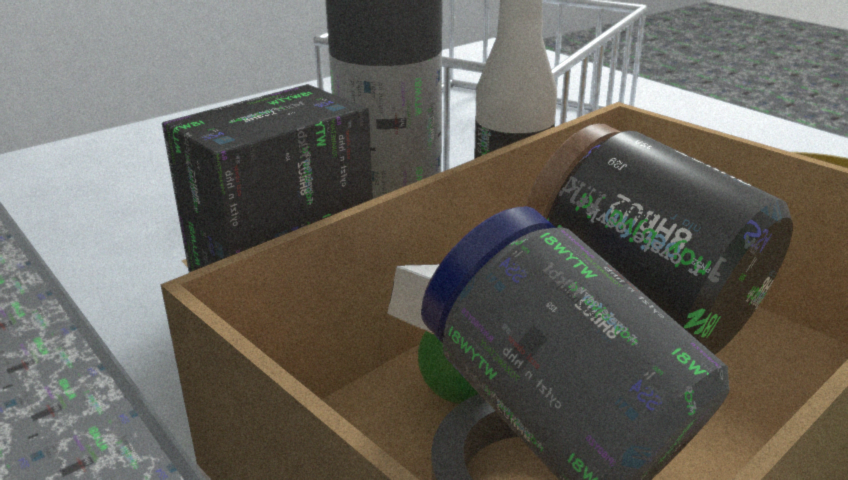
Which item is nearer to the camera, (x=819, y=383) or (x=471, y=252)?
(x=471, y=252)

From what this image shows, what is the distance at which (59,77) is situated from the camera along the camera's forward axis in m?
3.021

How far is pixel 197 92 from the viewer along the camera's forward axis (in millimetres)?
3378

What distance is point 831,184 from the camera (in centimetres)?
50.0

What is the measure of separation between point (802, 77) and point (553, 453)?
13.416 ft

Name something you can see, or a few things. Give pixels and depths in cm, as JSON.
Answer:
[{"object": "jar", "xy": [570, 350], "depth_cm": 27.8}]

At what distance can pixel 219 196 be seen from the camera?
0.411 meters

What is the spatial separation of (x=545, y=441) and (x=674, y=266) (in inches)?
4.39

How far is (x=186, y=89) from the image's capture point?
334.4 cm

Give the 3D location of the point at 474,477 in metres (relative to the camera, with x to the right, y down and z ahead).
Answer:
(0.028, 0.129, 0.427)

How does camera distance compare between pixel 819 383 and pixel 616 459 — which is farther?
pixel 819 383

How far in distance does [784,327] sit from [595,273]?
31.4 centimetres

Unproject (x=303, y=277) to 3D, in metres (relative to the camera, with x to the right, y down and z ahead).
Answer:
(-0.067, 0.021, 0.437)

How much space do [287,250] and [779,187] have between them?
13.05 inches

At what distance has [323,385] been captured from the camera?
18.92 inches

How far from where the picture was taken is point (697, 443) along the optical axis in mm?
449

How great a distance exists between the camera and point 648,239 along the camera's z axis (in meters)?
0.357

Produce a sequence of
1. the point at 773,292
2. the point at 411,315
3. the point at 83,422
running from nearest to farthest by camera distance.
the point at 411,315 < the point at 773,292 < the point at 83,422
